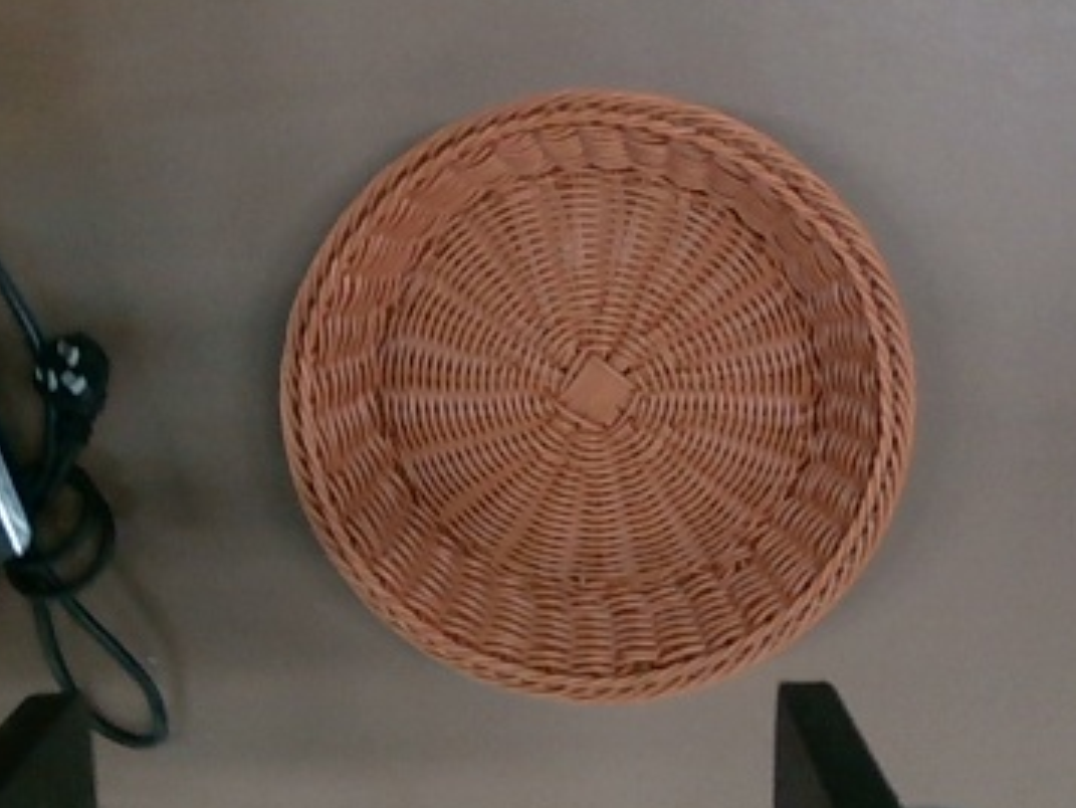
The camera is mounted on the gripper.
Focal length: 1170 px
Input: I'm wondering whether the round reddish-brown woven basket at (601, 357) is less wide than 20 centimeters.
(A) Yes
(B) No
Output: (B)
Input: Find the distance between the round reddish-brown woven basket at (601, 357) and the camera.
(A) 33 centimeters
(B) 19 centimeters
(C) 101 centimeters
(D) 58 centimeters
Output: (D)
